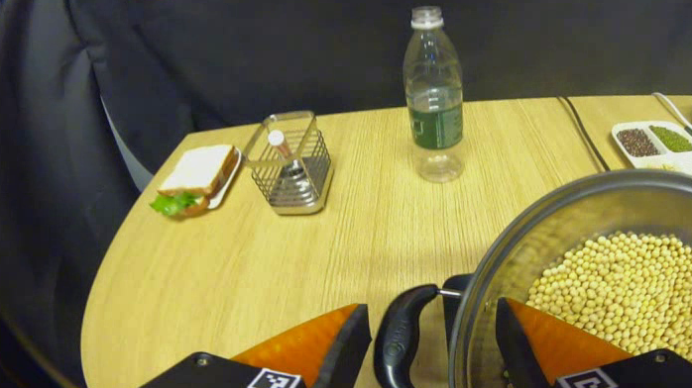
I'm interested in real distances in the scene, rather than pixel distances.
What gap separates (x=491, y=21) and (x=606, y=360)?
1.771 feet

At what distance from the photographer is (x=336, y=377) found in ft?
0.309

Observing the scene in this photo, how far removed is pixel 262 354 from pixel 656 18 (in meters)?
0.709

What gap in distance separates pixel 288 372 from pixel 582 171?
381 mm

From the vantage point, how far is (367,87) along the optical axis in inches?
22.14

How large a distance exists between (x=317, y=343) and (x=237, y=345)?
0.625 ft

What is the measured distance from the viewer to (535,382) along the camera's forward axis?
0.227 feet

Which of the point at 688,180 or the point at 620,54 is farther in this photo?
the point at 620,54

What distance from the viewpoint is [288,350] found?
0.347ft

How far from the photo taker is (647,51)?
325 mm

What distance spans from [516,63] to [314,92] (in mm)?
389

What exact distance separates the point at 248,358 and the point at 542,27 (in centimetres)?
60.0

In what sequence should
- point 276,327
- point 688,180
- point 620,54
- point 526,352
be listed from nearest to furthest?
point 526,352, point 688,180, point 276,327, point 620,54

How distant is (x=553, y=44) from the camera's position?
1.316ft

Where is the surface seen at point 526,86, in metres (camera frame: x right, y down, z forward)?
(0.325, -0.223, 0.478)

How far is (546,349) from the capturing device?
84 mm

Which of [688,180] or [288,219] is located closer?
[688,180]

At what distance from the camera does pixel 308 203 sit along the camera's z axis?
13.79 inches

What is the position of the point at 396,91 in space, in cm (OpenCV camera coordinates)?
(8.8, -21.6, 55.4)

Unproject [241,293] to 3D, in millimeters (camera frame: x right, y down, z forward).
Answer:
(-112, 116, 300)

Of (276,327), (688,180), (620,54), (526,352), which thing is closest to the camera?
(526,352)

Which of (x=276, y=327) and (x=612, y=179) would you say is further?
(x=276, y=327)

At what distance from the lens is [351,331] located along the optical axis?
12.3cm
